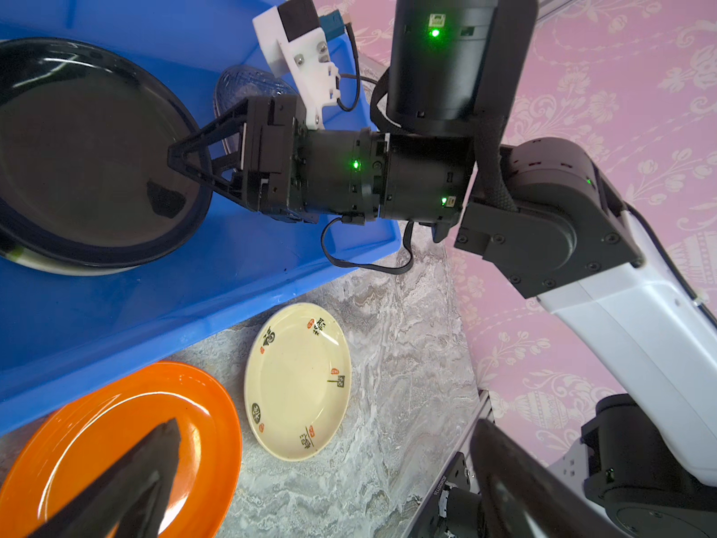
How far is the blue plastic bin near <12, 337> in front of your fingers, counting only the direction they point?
Looks like 8.9 centimeters.
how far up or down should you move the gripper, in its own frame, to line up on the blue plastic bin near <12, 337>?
The TCP, moving up or down in the tool frame to center on the blue plastic bin near <12, 337>, needs to go 3.4 centimeters down.
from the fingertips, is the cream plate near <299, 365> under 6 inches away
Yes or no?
no
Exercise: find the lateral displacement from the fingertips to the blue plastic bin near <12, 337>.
For the blue plastic bin near <12, 337>: 19.2 centimeters to the left.
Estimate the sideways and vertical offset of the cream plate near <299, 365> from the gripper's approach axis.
Aligning the claw with the cream plate near <299, 365> in the gripper's own frame takes 2.6 centimeters to the left and 16.5 centimeters down.
